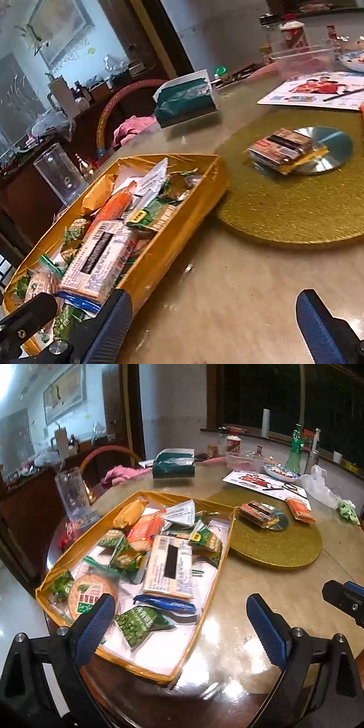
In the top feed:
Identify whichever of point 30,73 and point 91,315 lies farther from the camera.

point 30,73

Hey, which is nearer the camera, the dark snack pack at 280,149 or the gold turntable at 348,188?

the gold turntable

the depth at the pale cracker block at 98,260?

0.262 m

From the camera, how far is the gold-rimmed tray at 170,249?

0.261 m

